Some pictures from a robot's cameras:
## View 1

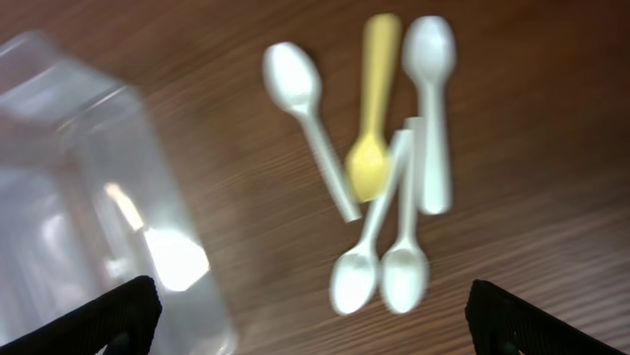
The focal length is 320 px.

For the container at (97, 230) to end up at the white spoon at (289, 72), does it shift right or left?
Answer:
Right.
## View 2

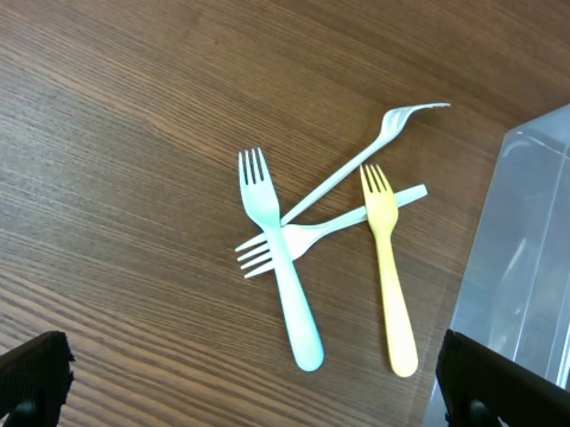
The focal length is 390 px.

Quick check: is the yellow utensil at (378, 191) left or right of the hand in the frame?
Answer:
Right.
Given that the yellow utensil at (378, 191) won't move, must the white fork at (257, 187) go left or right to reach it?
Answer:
Right.
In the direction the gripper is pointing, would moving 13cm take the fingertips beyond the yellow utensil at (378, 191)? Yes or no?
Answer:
No.
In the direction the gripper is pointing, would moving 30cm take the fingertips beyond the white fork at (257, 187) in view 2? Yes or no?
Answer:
Yes.
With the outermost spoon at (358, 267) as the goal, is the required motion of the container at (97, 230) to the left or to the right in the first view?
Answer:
Right.
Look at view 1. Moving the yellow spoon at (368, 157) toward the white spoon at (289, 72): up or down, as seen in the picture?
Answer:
Up.
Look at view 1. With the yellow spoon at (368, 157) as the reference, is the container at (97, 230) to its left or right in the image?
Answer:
Left.
